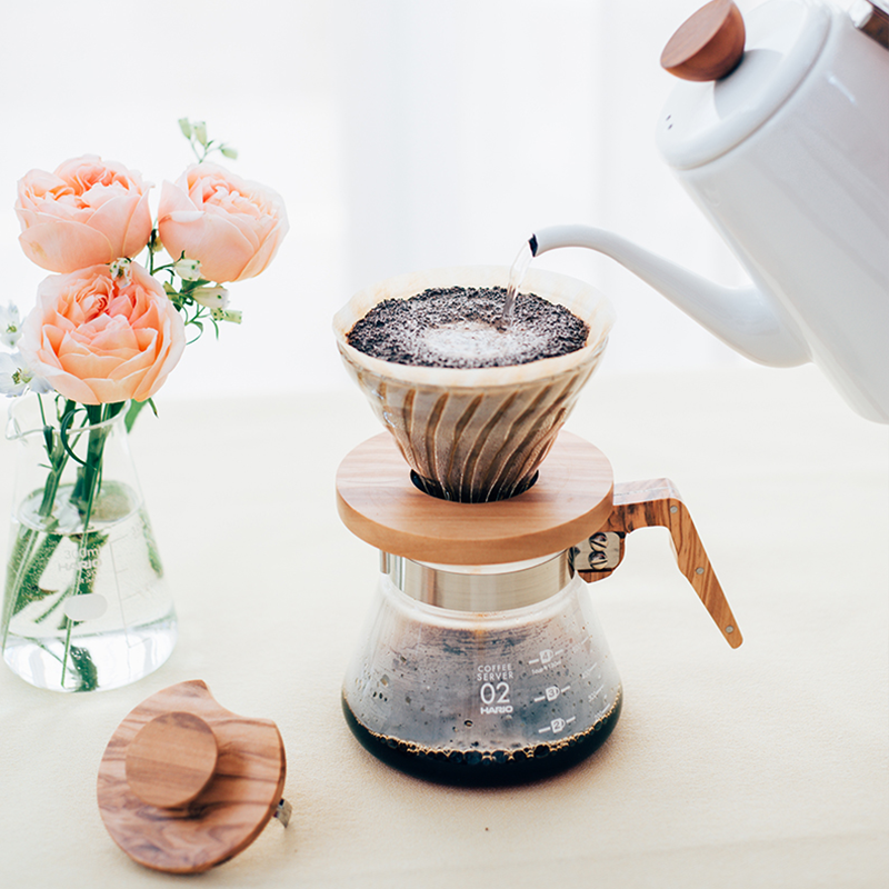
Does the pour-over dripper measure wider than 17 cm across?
no

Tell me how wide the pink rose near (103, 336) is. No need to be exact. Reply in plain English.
Around 7 cm across.

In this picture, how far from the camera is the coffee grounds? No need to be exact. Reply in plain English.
Its depth is about 66 cm.

